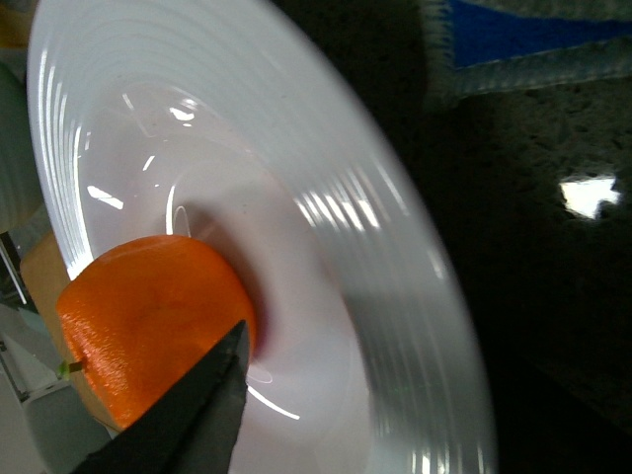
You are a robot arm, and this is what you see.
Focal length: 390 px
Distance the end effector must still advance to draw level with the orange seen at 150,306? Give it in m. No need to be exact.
0.02 metres
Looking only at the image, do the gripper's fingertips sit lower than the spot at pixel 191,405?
no
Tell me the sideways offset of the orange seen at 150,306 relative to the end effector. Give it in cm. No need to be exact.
left: 6 centimetres
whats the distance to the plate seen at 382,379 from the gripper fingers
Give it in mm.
20 millimetres
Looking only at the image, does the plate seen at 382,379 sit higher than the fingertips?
no
